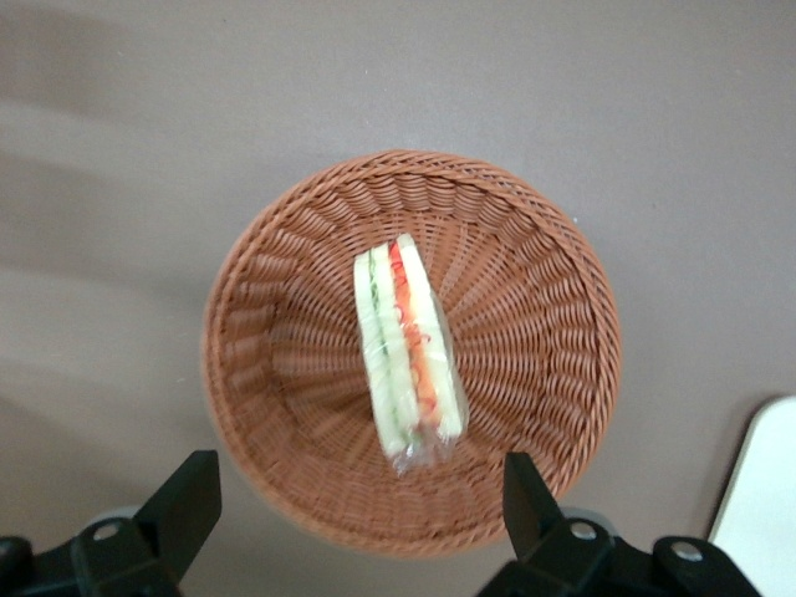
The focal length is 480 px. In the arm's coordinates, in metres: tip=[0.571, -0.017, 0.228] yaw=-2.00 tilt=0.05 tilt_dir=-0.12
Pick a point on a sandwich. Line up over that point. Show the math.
Sandwich: at (406, 358)
Going straight down, the gripper lands at: (382, 370)
Offset right in the picture ≈ 0.013 m
Offset up in the picture ≈ 0.007 m
Picture right, in the arm's axes = (cos(yaw), sin(yaw)) = (cos(-2.00), sin(-2.00)) = (-0.416, -0.909)
Picture up, in the arm's axes = (-sin(yaw), cos(yaw)) = (0.909, -0.416)
Move = offset right × picture right + offset up × picture up = 0.013 × (-0.416, -0.909) + 0.007 × (0.909, -0.416) = (0.001, -0.015) m
New position = tip + move = (0.571, -0.017) + (0.001, -0.015) = (0.572, -0.032) m
Length of the move = √(0.001² + (-0.015)²) = 0.015 m
Lined up before the move (within 0.02 m)? 0.015 < 0.02, so yes
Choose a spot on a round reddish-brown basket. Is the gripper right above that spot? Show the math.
Round reddish-brown basket: at (535, 373)
Going straight down, the gripper lands at: (382, 370)
Offset right in the picture ≈ 0.114 m
Offset up in the picture ≈ -0.027 m
Picture right, in the arm's axes = (cos(yaw), sin(yaw)) = (cos(-2.00), sin(-2.00)) = (-0.416, -0.909)
Picture up, in the arm's axes = (-sin(yaw), cos(yaw)) = (0.909, -0.416)
Move = offset right × picture right + offset up × picture up = 0.114 × (-0.416, -0.909) + (-0.027) × (0.909, -0.416) = (-0.072, -0.092) m
New position = tip + move = (0.571, -0.017) + (-0.072, -0.092) = (0.499, -0.109) m
Length of the move = √((-0.072)² + (-0.092)²) = 0.117 m
Lined up (within 0.02 m)? 0.117 ≥ 0.02, so no
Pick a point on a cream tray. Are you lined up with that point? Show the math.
Cream tray: at (769, 498)
Going straight down, the gripper lands at: (382, 370)
Offset right in the picture ≈ 0.318 m
Offset up in the picture ≈ -0.143 m
Picture right, in the arm's axes = (cos(yaw), sin(yaw)) = (cos(-2.00), sin(-2.00)) = (-0.416, -0.909)
Picture up, in the arm's axes = (-sin(yaw), cos(yaw)) = (0.909, -0.416)
Move = offset right × picture right + offset up × picture up = 0.318 × (-0.416, -0.909) + (-0.143) × (0.909, -0.416) = (-0.262, -0.230) m
New position = tip + move = (0.571, -0.017) + (-0.262, -0.230) = (0.309, -0.247) m
Length of the move = √((-0.262)² + (-0.230)²) = 0.349 m
Lined up (within 0.02 m)? 0.349 ≥ 0.02, so no
